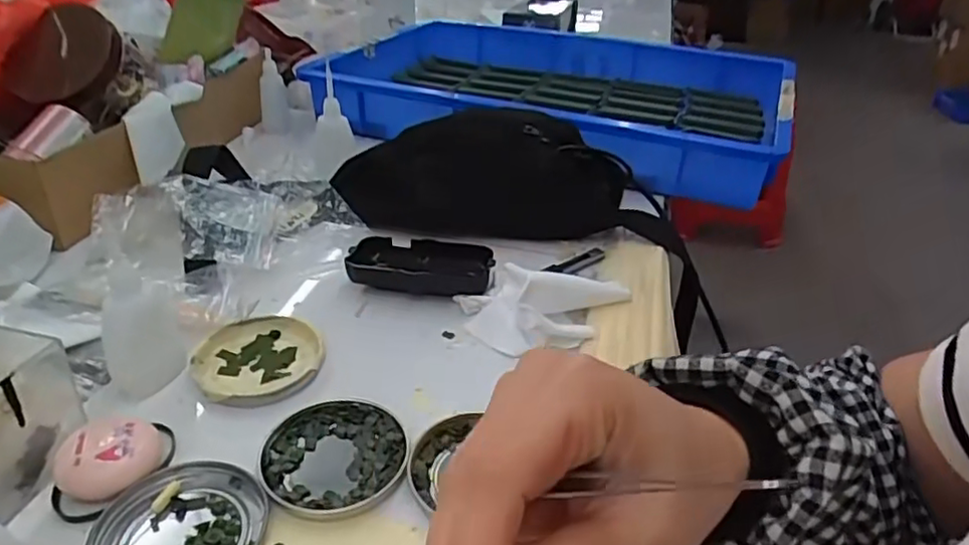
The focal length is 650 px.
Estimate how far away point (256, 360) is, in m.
0.417
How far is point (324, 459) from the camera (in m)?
0.352
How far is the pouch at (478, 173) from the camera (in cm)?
59.4
